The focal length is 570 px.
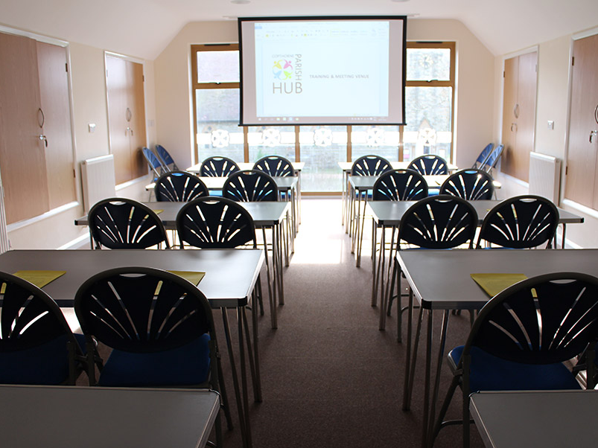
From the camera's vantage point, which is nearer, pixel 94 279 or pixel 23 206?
pixel 94 279

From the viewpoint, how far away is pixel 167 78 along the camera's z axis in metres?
9.10

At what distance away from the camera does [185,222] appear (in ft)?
11.1

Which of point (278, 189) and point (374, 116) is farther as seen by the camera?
point (374, 116)

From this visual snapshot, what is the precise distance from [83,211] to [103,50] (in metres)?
2.07

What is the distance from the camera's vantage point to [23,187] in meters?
5.31

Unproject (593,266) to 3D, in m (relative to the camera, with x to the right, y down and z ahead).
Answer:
(1.28, 0.18, 2.45)

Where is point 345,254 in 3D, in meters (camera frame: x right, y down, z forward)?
(0.47, 0.31, 5.74)

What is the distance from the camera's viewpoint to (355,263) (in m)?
5.39

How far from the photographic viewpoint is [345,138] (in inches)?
371

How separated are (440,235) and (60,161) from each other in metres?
4.27

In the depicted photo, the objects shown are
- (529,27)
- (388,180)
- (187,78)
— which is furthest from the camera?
(187,78)

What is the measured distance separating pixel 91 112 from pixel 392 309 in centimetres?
453

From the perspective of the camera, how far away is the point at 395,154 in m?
9.45

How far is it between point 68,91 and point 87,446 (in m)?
5.78

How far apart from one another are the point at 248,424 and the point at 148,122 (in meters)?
7.29

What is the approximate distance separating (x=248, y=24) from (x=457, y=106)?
11.5ft

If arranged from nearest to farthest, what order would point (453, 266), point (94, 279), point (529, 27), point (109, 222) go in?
point (94, 279)
point (453, 266)
point (109, 222)
point (529, 27)

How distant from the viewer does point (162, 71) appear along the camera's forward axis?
9071 millimetres

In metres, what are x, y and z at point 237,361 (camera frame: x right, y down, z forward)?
(-0.35, 0.80, 3.30)

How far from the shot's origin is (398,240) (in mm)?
3605

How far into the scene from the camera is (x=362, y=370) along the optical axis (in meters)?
3.16

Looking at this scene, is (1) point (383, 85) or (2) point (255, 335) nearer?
(2) point (255, 335)
